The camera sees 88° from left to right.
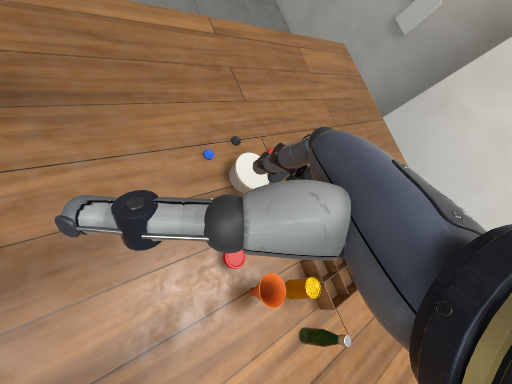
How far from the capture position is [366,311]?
2.853 ft

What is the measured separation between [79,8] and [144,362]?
2.879 ft

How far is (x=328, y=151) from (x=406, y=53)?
260.6cm

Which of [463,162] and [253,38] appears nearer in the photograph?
[253,38]

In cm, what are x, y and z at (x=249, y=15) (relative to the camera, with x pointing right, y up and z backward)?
(-6.5, 176.6, -263.4)

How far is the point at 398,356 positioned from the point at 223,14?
2.78m

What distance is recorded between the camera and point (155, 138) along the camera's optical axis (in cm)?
68.6

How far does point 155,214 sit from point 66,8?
883 millimetres

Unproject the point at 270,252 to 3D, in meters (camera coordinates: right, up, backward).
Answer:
(0.005, -0.022, -0.094)

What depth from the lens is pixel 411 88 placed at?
2.18m

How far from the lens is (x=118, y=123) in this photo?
0.65 metres

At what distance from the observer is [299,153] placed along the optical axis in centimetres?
15.2

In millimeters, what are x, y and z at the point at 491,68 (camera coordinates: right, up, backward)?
(1215, 637, -1358)

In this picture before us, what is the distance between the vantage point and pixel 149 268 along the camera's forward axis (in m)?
0.57

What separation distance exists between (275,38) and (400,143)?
1144 millimetres

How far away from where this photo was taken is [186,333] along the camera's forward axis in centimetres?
56.7

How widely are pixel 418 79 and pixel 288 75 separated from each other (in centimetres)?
161.5

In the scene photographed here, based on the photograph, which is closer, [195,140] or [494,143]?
[195,140]

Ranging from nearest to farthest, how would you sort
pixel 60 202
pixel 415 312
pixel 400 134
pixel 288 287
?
pixel 415 312
pixel 60 202
pixel 288 287
pixel 400 134

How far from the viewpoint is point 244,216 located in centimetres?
9.2

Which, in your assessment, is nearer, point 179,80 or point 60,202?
point 60,202

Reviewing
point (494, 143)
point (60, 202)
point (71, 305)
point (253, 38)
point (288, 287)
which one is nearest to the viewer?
point (71, 305)

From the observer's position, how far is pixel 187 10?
218.7 centimetres
